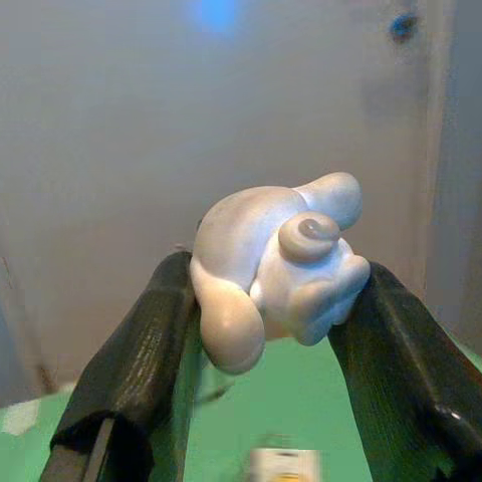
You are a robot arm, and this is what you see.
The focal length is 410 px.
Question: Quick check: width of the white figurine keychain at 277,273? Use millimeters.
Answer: 34 millimeters.

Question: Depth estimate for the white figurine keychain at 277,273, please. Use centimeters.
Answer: 8.0 centimeters.

